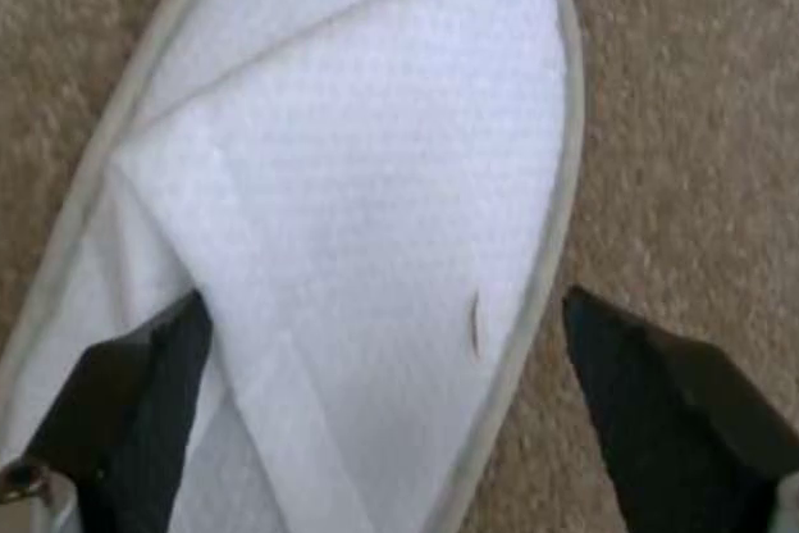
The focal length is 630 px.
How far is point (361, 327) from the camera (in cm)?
14.5
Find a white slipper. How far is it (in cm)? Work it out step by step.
Position in the image: (334, 149)
Opposite edges: (60, 212), (511, 395)
Span in the image = sqrt((511 - 60)^2 + (395 - 212)^2) = 487 px
True span ≈ 11.5 cm
Depth = focal length * true span / span in the image = 630 * 11.5 / 487 = 14.9 cm
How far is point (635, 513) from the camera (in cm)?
10.4
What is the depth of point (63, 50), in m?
0.16
